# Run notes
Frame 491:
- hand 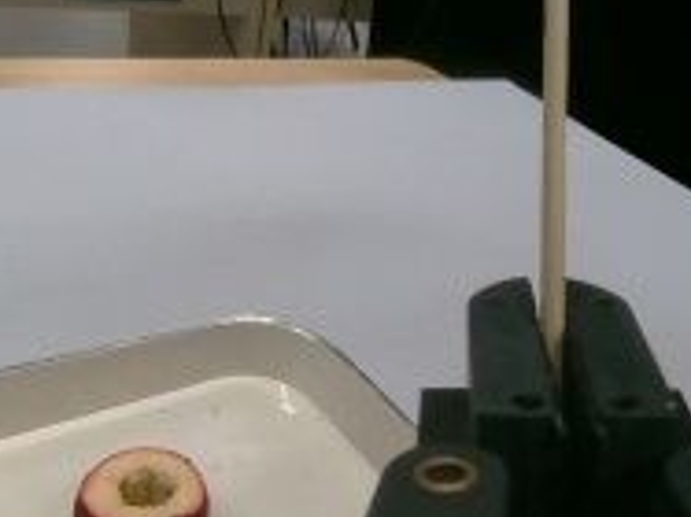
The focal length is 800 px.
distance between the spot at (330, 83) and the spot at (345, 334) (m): 0.274
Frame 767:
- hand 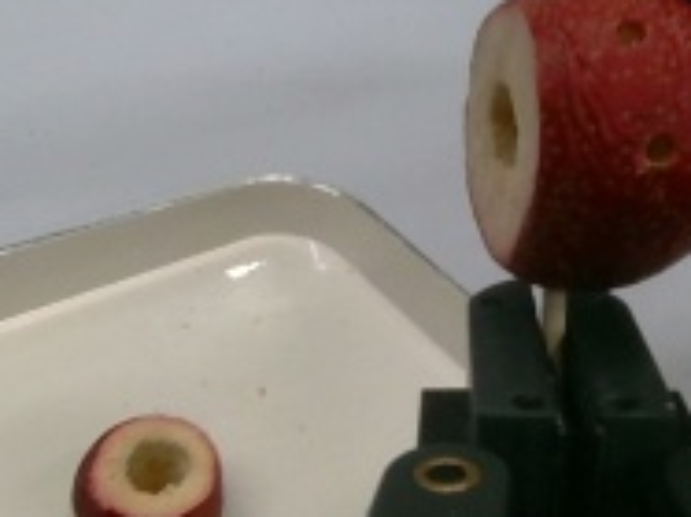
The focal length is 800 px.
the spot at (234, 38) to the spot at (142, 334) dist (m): 0.195
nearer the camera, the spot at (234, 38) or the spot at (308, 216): spot at (308, 216)
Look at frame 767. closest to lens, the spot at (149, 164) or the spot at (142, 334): spot at (142, 334)
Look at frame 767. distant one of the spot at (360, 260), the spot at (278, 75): spot at (278, 75)
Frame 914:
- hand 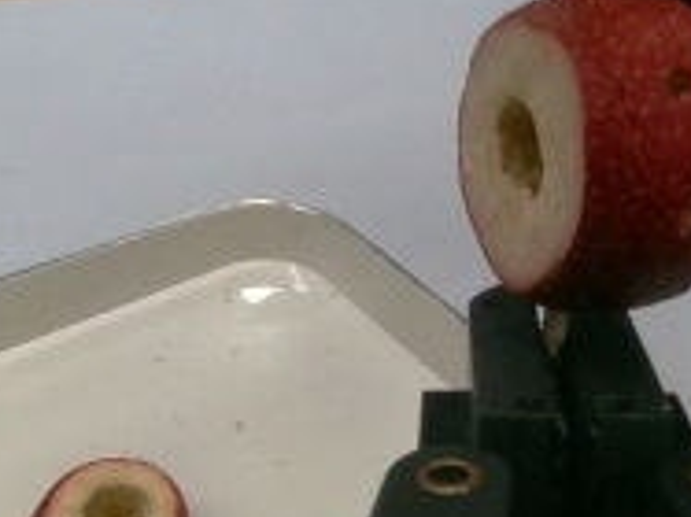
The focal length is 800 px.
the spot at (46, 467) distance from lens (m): 0.192
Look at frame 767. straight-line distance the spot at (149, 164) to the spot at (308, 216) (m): 0.066
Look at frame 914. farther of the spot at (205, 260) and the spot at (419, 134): spot at (419, 134)
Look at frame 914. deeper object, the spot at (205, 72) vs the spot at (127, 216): spot at (205, 72)
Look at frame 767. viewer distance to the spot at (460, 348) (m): 0.229
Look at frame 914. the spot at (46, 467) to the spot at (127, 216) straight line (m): 0.105
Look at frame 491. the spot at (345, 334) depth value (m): 0.294
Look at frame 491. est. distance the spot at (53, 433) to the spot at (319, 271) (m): 0.129
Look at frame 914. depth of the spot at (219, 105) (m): 0.343
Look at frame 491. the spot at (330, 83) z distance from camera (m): 0.529
